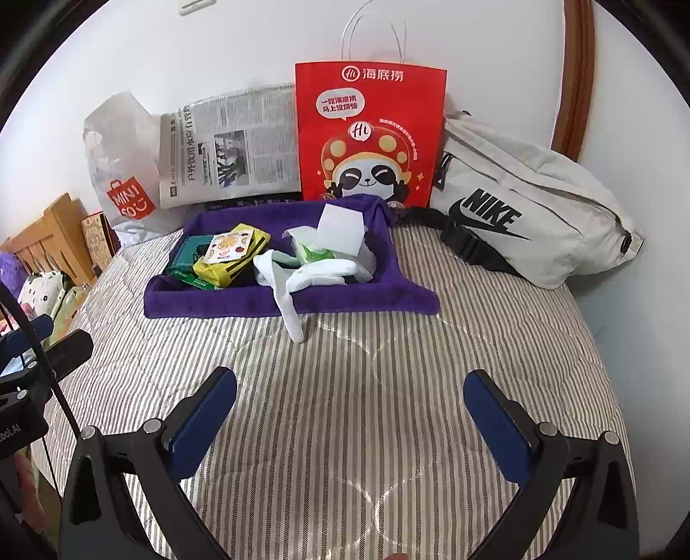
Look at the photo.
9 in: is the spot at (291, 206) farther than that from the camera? yes
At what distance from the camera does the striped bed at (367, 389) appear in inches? roughly 9.7 in
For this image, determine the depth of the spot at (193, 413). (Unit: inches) roughly 2.8 in
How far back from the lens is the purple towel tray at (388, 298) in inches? roughly 11.9 in
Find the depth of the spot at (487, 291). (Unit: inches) roughly 13.5 in
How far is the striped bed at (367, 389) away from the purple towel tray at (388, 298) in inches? roughly 4.2 in
